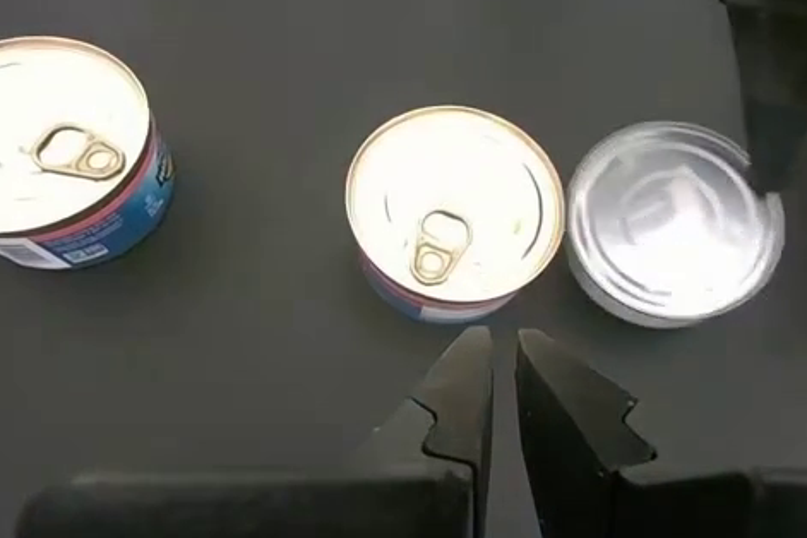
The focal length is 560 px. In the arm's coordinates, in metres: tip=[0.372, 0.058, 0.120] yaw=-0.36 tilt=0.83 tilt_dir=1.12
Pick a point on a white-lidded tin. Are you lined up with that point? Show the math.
White-lidded tin: pixel (38, 167)
Where the gripper would land, going straight down: (452, 440)
Offset right in the picture ≈ -0.154 m
Offset up in the picture ≈ 0.084 m
Picture right, in the arm's axes = (cos(yaw), sin(yaw)) = (cos(-0.36), sin(-0.36)) = (0.936, -0.352)
Picture up, in the arm's axes = (-sin(yaw), cos(yaw)) = (0.352, 0.936)
Move = offset right × picture right + offset up × picture up = -0.154 × (0.936, -0.352) + 0.084 × (0.352, 0.936) = (-0.115, 0.133) m
New position = tip + move = (0.372, 0.058) + (-0.115, 0.133) = (0.257, 0.191) m
Distance to move = √((-0.115)² + 0.133²) = 0.176 m
Lined up (within 0.02 m)? 0.176 ≥ 0.02, so no
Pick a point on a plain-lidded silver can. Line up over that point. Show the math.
Plain-lidded silver can: pixel (675, 232)
Where the gripper would land, going straight down: (452, 440)
Offset right in the picture ≈ 0.091 m
Offset up in the picture ≈ 0.079 m
Picture right, in the arm's axes = (cos(yaw), sin(yaw)) = (cos(-0.36), sin(-0.36)) = (0.936, -0.352)
Picture up, in the arm's axes = (-sin(yaw), cos(yaw)) = (0.352, 0.936)
Move = offset right × picture right + offset up × picture up = 0.091 × (0.936, -0.352) + 0.079 × (0.352, 0.936) = (0.113, 0.042) m
New position = tip + move = (0.372, 0.058) + (0.113, 0.042) = (0.485, 0.100) m
Distance to move = √(0.113² + 0.042²) = 0.121 m
Lined up before moving (within 0.02 m)? 0.121 ≥ 0.02, so no
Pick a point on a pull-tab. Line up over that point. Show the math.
Pull-tab: pixel (96, 163)
Where the gripper would land, going straight down: (452, 440)
Offset right in the picture ≈ -0.135 m
Offset up in the picture ≈ 0.087 m
Picture right, in the arm's axes = (cos(yaw), sin(yaw)) = (cos(-0.36), sin(-0.36)) = (0.936, -0.352)
Picture up, in the arm's axes = (-sin(yaw), cos(yaw)) = (0.352, 0.936)
Move = offset right × picture right + offset up × picture up = -0.135 × (0.936, -0.352) + 0.087 × (0.352, 0.936) = (-0.096, 0.129) m
New position = tip + move = (0.372, 0.058) + (-0.096, 0.129) = (0.276, 0.187) m
Distance to move = √((-0.096)² + 0.129²) = 0.161 m
Lined up before moving (within 0.02 m)? 0.161 ≥ 0.02, so no
